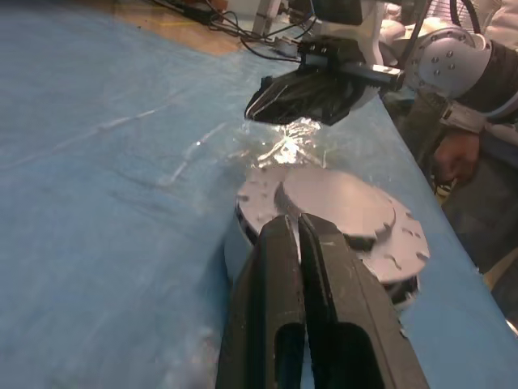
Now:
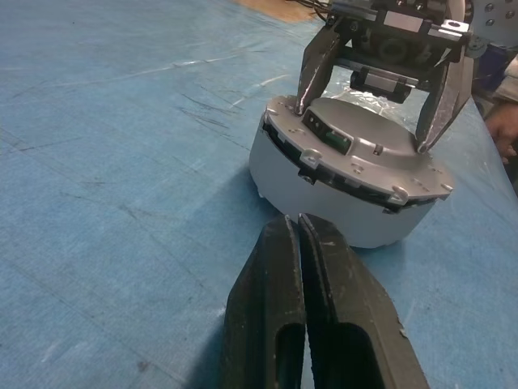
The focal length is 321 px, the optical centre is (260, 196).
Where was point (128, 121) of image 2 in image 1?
[50, 228]
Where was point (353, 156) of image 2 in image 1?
hidden
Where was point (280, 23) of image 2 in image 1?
[208, 58]
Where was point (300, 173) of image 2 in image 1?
hidden
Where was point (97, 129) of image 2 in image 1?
[7, 249]
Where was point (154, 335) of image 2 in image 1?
out of view
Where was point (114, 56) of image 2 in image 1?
[22, 124]
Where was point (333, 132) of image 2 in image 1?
hidden
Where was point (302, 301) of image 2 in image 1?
on the gripper
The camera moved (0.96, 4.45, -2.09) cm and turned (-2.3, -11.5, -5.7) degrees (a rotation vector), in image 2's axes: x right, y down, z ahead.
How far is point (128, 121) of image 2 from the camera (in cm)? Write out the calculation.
Match in image 1: (50, 228)
Lens distortion: small
With the camera's turn undone = (50, 228) rotated by (2.3, 11.5, 5.7) degrees = (131, 197)
Parallax in y = 197 − 121 = 76 px
Pixels from centre = 197 − 196 = 1 px
Depth = (focal length × move down − pixels from centre × move ahead) ÷ parallax = (321 × 4.45 − 1 × (-2.09)) ÷ 76 = (1428.45 − (-2.09)) ÷ 76 = 1430.54 ÷ 76 = 18.8 cm
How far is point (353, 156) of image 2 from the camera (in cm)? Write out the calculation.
Match in image 1: hidden, so can't triangulate
Depth by eye ≈ 13.2 cm
